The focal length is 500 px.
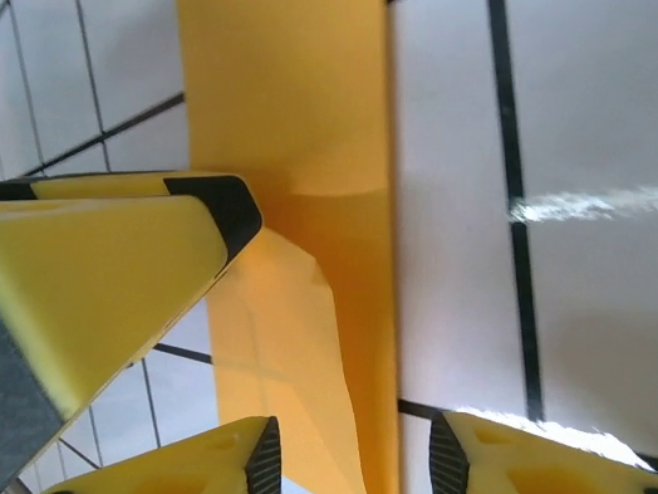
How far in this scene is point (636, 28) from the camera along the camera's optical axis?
8.0cm

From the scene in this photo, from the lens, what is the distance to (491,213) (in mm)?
103

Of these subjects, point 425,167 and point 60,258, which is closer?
point 60,258

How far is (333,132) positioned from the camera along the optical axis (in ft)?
0.43

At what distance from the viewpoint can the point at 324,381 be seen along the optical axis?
0.493 feet

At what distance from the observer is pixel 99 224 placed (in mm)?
83

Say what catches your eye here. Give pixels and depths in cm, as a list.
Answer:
- sheet (320,365): 15.1 cm

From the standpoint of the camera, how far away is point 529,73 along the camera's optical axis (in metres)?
0.09

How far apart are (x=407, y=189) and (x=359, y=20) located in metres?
0.04

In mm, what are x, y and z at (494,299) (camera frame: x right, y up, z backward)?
(36, -11, -106)

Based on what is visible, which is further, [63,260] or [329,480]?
[329,480]

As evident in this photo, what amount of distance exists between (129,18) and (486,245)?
0.569ft

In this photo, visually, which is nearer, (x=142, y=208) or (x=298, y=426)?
(x=142, y=208)

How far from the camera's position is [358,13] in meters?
0.12

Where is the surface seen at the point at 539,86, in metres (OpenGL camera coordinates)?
(0.040, 0.030, -0.092)

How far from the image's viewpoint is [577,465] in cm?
6.7

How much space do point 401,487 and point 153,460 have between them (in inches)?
3.34

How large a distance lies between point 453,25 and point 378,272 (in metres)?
0.06
